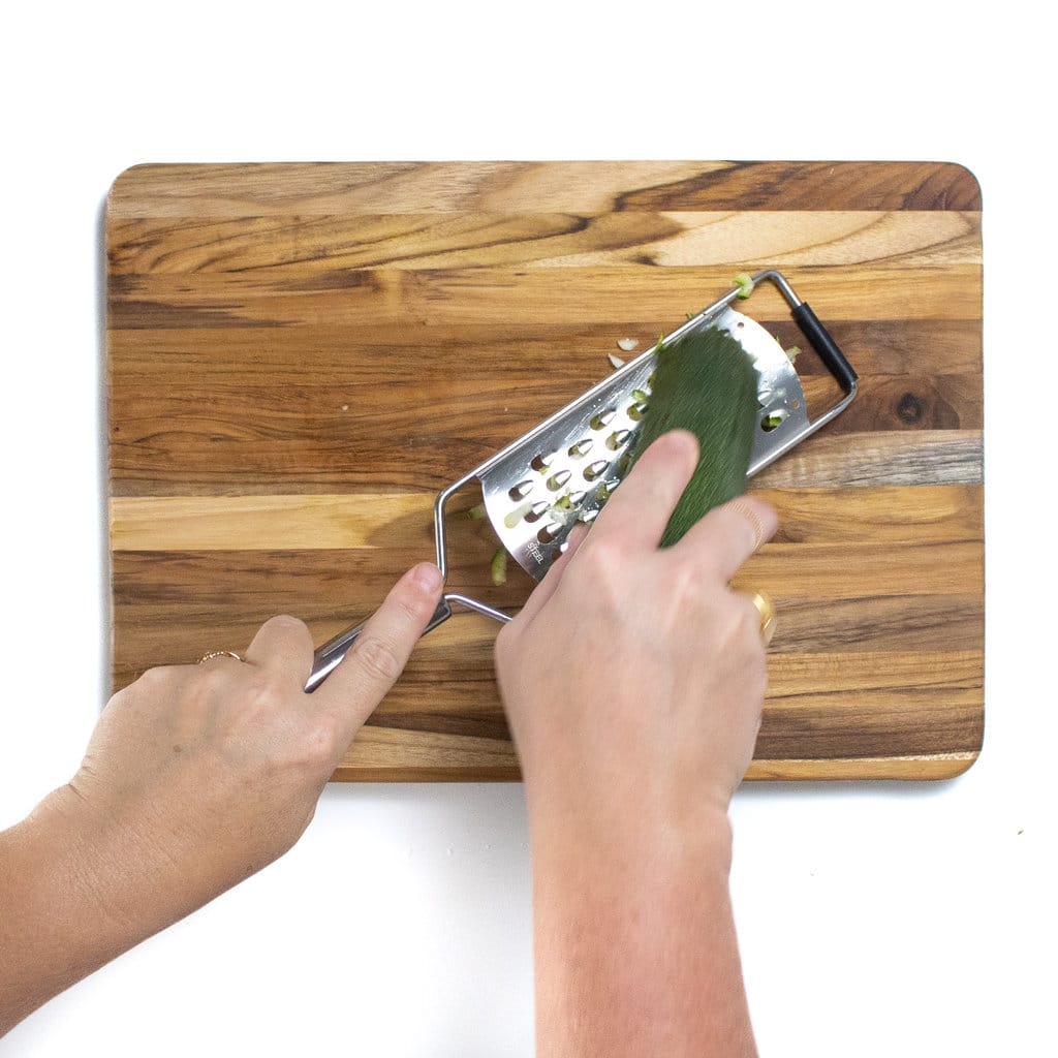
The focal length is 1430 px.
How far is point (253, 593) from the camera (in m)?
0.620
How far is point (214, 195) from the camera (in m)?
0.618
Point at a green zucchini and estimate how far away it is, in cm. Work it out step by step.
Position in the image: (704, 410)
Edge pixels: (670, 546), (710, 328)
Apparent span = sqrt((710 - 670)^2 + (546 - 328)^2) = 222 px
Physical span: about 9.0 cm
Distance from the camera = focal length * physical span / apparent span = 1430 * 9.0 / 222 = 58.0 cm
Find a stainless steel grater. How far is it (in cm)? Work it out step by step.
Position in the image: (602, 446)
Edge pixels: (306, 688), (822, 328)
Apparent span = sqrt((822 - 306)^2 + (688 - 328)^2) = 629 px
Physical span: about 26.3 cm
Distance from the camera = focal length * physical span / apparent span = 1430 * 26.3 / 629 = 59.8 cm
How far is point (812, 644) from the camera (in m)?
0.617
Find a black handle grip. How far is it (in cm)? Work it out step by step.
Position in the image: (826, 346)
Edge pixels: (797, 305), (853, 389)
Apparent span = sqrt((853 - 797)^2 + (389 - 305)^2) = 101 px
Physical span: about 4.3 cm
Distance from the camera = focal length * physical span / apparent span = 1430 * 4.3 / 101 = 60.9 cm
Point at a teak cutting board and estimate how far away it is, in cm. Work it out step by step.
Position in the image: (493, 340)
Edge pixels: (113, 371), (975, 473)
Apparent span = sqrt((975 - 113)^2 + (473 - 371)^2) = 868 px
Physical span: about 37.5 cm
Distance from the camera = focal length * physical span / apparent span = 1430 * 37.5 / 868 = 61.8 cm
